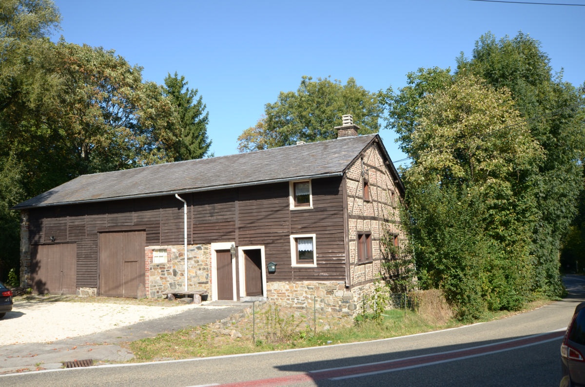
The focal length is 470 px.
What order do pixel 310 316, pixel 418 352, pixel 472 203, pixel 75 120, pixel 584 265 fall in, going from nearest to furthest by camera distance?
pixel 418 352
pixel 310 316
pixel 472 203
pixel 75 120
pixel 584 265

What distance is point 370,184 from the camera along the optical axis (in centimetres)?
2192

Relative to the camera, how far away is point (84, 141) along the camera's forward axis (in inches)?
1467

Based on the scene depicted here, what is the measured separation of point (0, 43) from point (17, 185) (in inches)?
395

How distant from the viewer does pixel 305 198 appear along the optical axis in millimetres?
19125

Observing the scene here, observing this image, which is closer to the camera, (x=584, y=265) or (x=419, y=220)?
(x=419, y=220)

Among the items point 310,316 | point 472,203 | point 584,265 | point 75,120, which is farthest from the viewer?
point 584,265

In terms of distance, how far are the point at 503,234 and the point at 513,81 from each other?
941 centimetres

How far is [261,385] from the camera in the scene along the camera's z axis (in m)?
7.57

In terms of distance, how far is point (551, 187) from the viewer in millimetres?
25812

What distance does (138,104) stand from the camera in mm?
36750

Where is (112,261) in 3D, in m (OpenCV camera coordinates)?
(-8.85, 3.33, 23.06)

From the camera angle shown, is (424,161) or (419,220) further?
(424,161)

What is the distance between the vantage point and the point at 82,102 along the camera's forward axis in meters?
35.4

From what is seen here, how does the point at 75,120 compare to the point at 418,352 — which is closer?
the point at 418,352

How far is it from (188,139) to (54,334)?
104 feet

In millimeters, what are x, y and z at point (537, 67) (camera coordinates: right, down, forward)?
(14821, -7639, 28266)

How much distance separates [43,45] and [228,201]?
13.6m

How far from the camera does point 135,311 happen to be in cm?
1828

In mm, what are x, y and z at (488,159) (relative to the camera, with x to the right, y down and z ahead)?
(9996, -1730, 23906)

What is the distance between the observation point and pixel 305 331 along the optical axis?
48.3 ft

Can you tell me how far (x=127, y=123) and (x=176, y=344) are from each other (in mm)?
29502

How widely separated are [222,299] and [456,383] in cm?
1422
